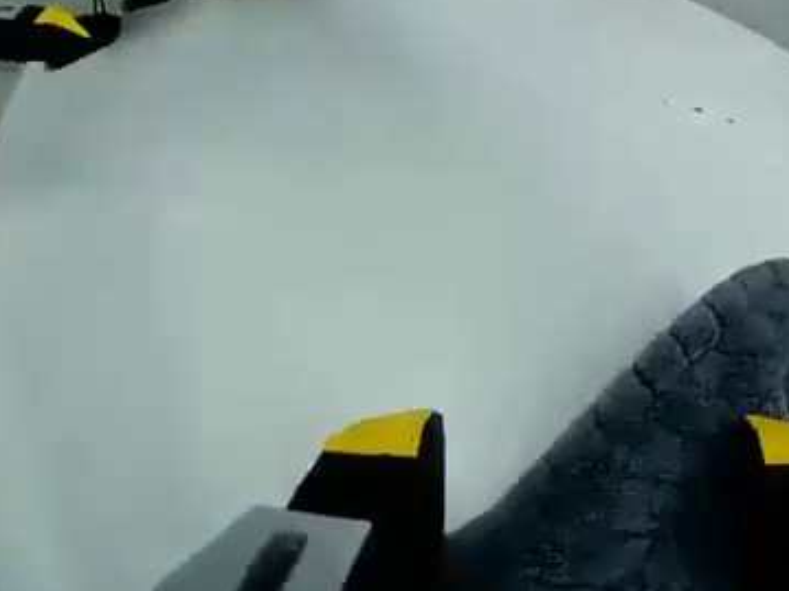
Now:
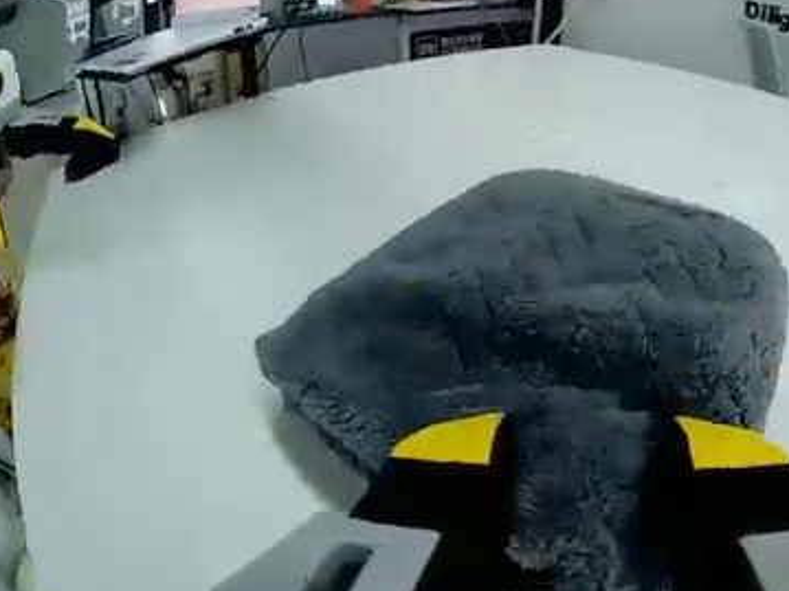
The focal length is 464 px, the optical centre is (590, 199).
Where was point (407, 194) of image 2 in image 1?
[570, 208]
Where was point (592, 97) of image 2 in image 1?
[736, 77]
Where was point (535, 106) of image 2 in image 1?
[683, 75]
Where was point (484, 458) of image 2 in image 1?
on the gripper
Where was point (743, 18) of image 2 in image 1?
out of view
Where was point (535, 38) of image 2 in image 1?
out of view
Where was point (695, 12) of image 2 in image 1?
out of view
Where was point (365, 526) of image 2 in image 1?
on the gripper
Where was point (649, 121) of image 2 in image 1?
out of view
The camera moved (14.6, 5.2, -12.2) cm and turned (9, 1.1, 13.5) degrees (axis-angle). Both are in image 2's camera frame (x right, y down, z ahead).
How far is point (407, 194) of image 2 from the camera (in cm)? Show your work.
In image 1: (570, 208)
Lens distortion: too large to triangulate
Depth ≈ 37.3 cm
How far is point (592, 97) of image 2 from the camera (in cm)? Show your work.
In image 1: (736, 77)
Lens distortion: too large to triangulate
Depth ≈ 72.0 cm
